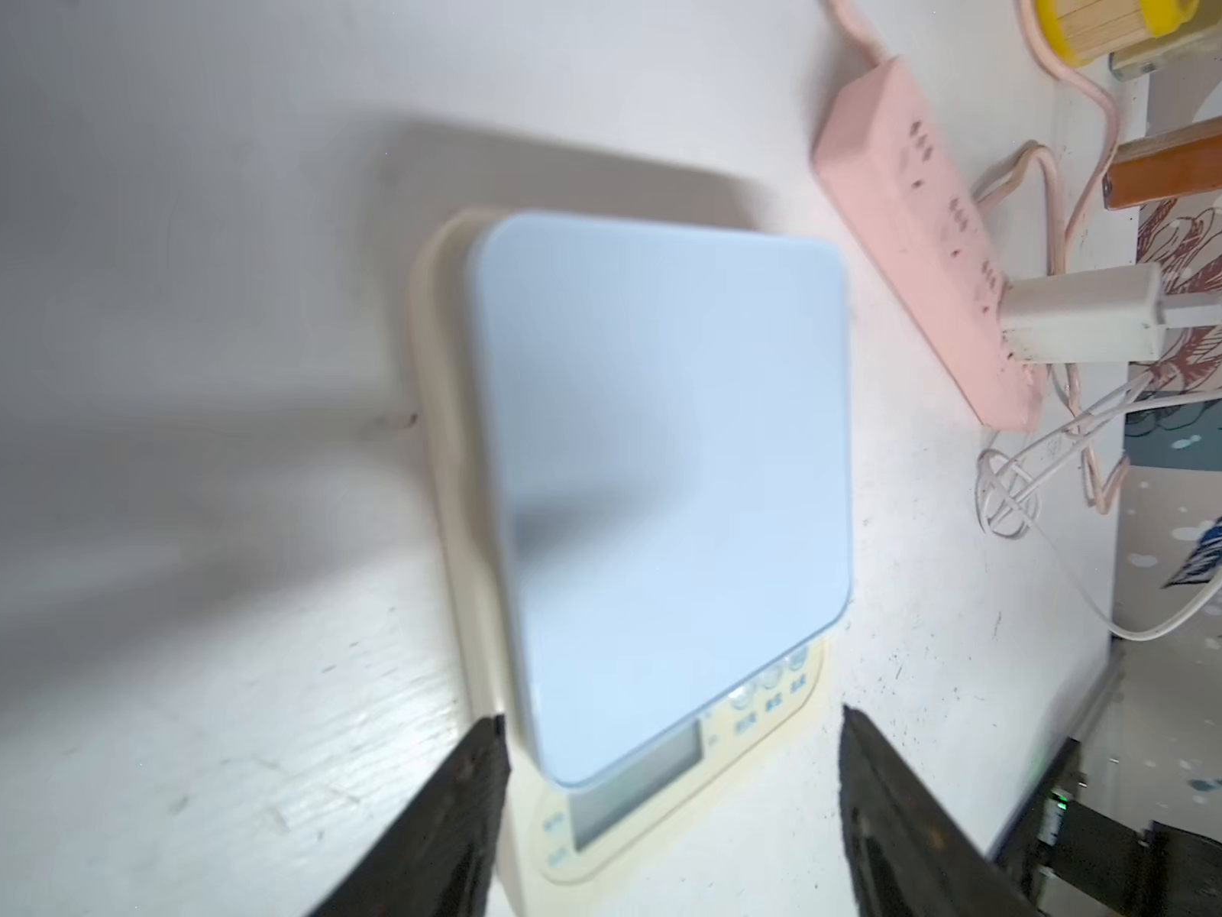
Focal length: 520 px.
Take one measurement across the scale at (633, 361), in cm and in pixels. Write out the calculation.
Physical span ≈ 17.2 cm
Opposite edges: (620, 220), (680, 830)
Span in the image = √((680 − 620)² + (830 − 220)²) = 613 px
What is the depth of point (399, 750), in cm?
13.1
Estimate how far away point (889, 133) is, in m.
0.194
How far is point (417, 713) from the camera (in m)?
0.133
